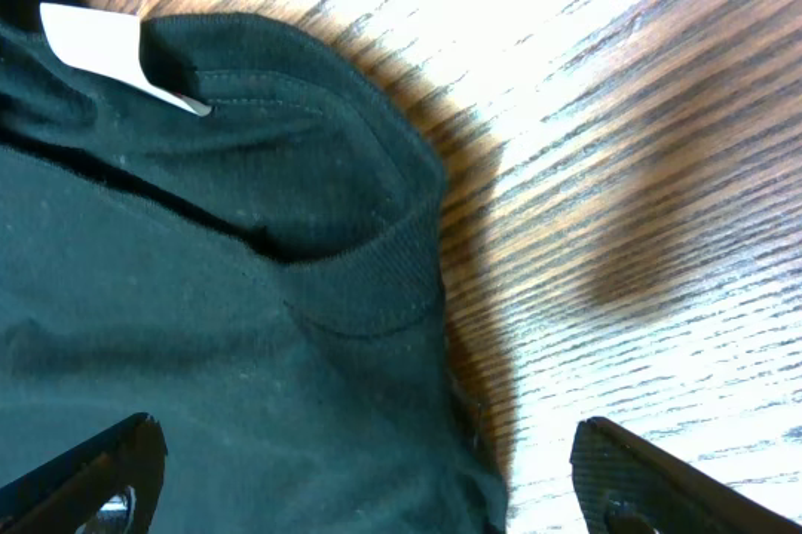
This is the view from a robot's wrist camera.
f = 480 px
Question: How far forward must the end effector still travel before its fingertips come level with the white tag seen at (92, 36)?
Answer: 0.063 meters ahead.

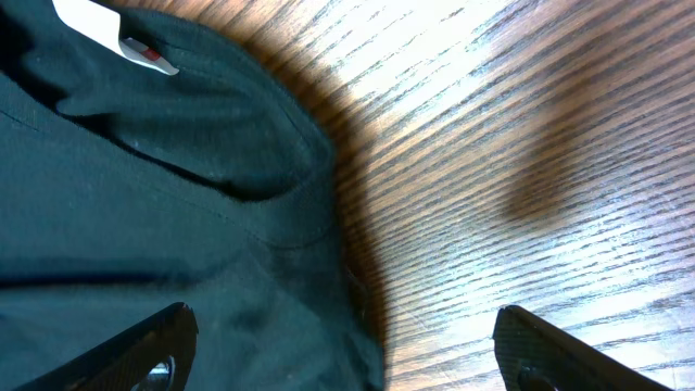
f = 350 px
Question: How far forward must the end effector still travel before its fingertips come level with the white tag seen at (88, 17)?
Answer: 0.075 meters ahead.

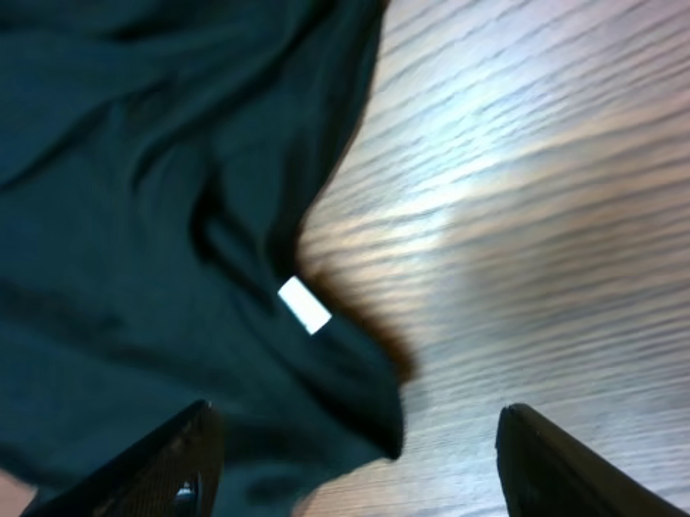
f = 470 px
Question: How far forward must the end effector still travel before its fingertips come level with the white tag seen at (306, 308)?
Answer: 0.135 meters ahead.

